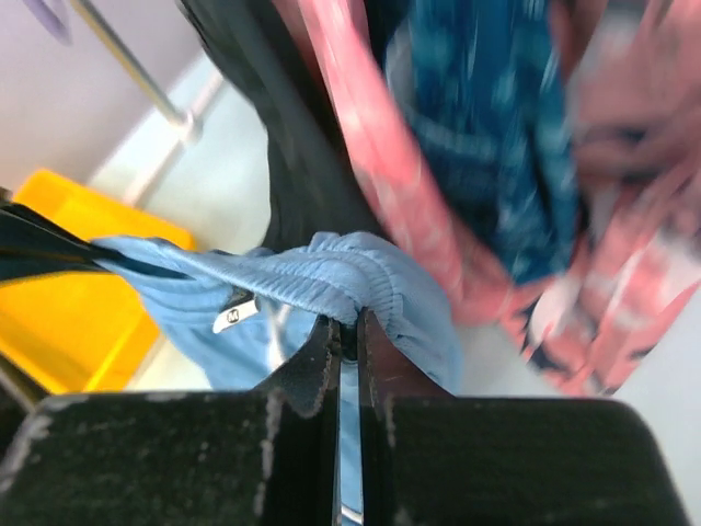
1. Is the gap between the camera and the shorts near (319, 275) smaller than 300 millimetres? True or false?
true
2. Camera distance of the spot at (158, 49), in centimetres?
Its depth is about 80.7 centimetres.
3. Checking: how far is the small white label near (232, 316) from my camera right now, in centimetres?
Its depth is about 24.9 centimetres.
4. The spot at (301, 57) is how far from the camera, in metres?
It's about 0.257 metres away.
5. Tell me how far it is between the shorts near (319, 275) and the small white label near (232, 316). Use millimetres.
I'd say 112 millimetres.
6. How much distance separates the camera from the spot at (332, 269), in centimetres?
About 15.8 centimetres from the camera.
